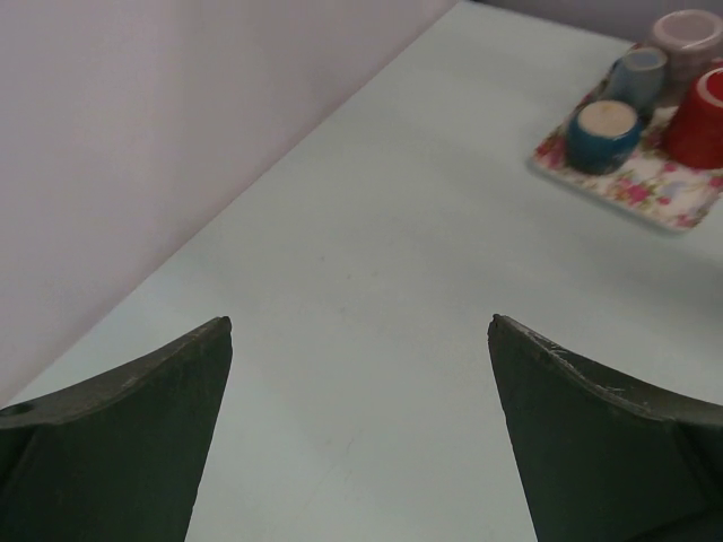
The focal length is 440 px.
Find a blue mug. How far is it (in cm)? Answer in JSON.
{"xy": [606, 129], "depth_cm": 52.8}
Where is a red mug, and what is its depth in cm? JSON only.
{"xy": [694, 134], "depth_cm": 51.9}
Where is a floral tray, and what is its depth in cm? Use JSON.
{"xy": [671, 194], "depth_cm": 53.7}
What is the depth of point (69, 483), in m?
0.068
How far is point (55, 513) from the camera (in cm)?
6.8
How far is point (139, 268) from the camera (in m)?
0.635
